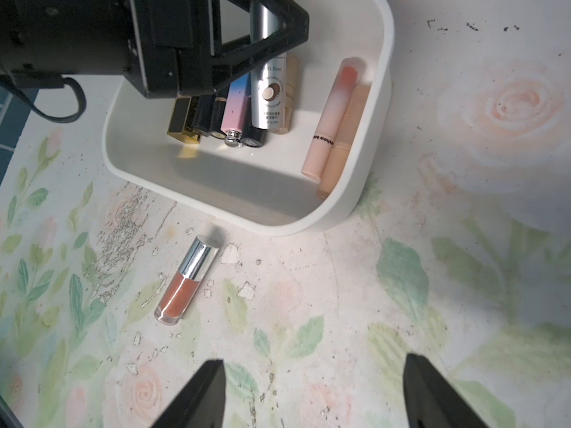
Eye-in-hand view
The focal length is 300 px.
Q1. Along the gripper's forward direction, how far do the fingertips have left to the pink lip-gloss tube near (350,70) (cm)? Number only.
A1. 19.8

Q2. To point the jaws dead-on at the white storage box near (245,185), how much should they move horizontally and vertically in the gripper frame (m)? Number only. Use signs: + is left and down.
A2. [0.059, 0.023]

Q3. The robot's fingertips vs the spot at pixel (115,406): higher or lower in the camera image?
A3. higher

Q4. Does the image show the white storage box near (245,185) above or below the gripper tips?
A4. above

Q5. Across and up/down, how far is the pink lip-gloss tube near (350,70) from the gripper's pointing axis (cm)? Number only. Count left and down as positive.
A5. [-3.4, -6.9]

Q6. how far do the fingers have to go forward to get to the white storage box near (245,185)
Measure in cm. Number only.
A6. 19.0

